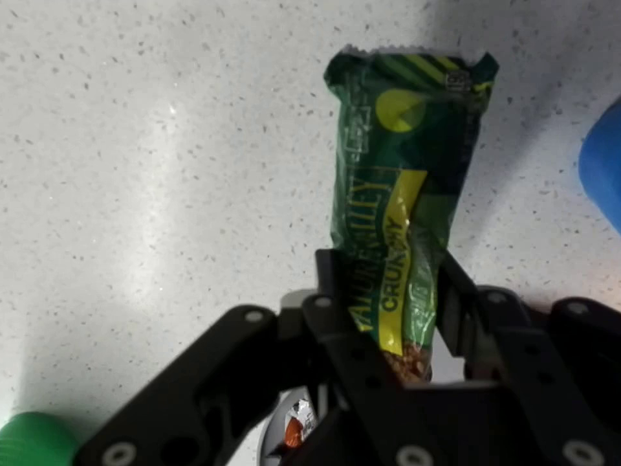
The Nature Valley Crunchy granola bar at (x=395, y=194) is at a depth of 141 millimeters.
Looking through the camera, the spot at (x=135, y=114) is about 228 millimeters away.
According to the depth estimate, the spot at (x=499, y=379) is 98 millimeters from the camera.
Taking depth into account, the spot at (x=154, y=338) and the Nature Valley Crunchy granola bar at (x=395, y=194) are 209 millimeters apart.
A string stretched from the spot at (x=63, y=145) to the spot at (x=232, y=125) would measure 89 millimeters.
